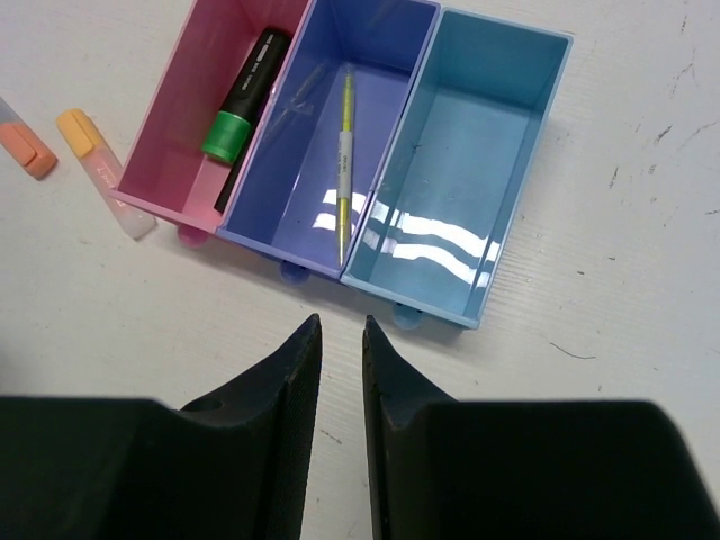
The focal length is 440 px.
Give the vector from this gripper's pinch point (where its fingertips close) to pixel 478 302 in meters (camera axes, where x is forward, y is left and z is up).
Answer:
(0.083, -0.069, 0.003)

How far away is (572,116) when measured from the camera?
30.0 centimetres

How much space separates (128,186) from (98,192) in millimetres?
99

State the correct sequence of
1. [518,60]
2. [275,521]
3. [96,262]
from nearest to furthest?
[275,521]
[518,60]
[96,262]

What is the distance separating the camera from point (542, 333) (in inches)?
11.15

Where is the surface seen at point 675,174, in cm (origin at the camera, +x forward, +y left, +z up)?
(28.6, -20.7, 6.7)

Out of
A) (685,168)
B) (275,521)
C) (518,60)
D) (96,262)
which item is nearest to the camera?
(275,521)

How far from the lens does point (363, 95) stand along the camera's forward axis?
1.044 ft

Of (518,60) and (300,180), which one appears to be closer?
(518,60)

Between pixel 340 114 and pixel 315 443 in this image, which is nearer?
pixel 315 443

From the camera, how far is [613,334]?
10.93 inches

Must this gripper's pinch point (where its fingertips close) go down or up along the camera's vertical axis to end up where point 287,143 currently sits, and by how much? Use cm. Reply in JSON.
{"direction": "up", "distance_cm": 10.2}

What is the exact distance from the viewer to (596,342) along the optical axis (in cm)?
27.8

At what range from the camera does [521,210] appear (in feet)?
0.971

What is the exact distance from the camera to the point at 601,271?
0.931 ft

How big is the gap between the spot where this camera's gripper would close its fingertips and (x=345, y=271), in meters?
0.085

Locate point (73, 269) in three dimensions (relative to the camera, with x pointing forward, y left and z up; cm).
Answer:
(33.4, 21.9, 0.6)

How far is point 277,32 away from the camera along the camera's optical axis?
1.053 ft

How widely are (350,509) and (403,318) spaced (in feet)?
0.434

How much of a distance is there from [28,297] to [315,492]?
263 millimetres

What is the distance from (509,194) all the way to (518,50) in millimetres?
83

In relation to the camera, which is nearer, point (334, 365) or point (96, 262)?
point (334, 365)

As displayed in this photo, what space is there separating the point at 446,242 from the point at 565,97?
132 millimetres

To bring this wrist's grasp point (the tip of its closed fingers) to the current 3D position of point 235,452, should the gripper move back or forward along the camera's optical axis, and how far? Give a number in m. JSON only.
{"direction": "back", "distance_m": 0.102}

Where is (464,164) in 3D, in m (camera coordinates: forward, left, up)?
(0.302, -0.071, 0.077)

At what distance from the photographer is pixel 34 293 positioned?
13.22 inches

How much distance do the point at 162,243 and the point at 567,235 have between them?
0.287m
